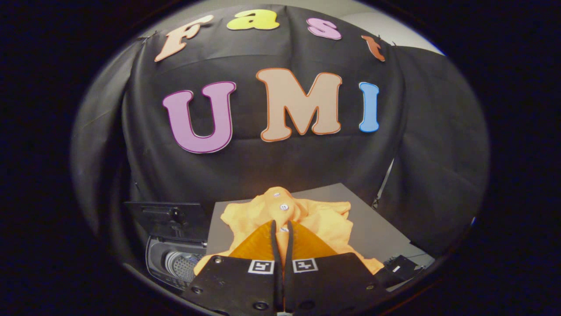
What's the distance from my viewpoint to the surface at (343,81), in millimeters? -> Its depth is about 485 millimeters.
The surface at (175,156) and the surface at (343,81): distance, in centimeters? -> Approximately 81.2 centimeters.
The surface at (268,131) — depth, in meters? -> I'd say 0.518 meters.
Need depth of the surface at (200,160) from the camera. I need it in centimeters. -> 52.4 centimeters or so.
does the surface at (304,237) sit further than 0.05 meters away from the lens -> yes
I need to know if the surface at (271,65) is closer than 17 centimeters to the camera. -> no
